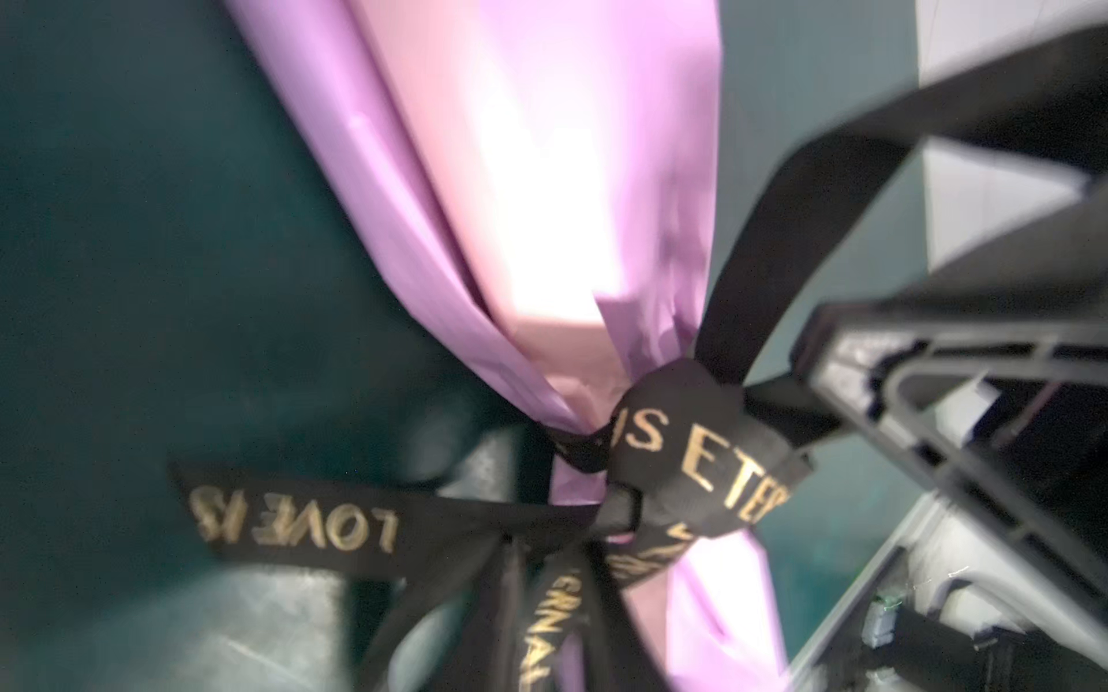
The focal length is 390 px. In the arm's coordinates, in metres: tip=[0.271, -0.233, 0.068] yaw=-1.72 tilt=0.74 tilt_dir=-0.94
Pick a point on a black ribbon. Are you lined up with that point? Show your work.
Black ribbon: pixel (690, 443)
Spot straight below the gripper: (545, 564)
Gap right in the picture ≈ 0.022 m
Gap up in the picture ≈ 0.029 m
Picture right, in the arm's axes = (cos(yaw), sin(yaw)) = (cos(-1.72), sin(-1.72)) = (-0.149, -0.989)
Picture up, in the arm's axes = (-sin(yaw), cos(yaw)) = (0.989, -0.149)
Move = gap right · picture right + gap up · picture up = 0.022 · (-0.149, -0.989) + 0.029 · (0.989, -0.149) = (0.025, -0.026) m
Goal = tip + move = (0.271, -0.233) + (0.025, -0.026) = (0.296, -0.259) m
Distance to move = √(0.025² + (-0.026)²) = 0.036 m
Lined up (within 0.02 m)? 0.036 ≥ 0.02, so no
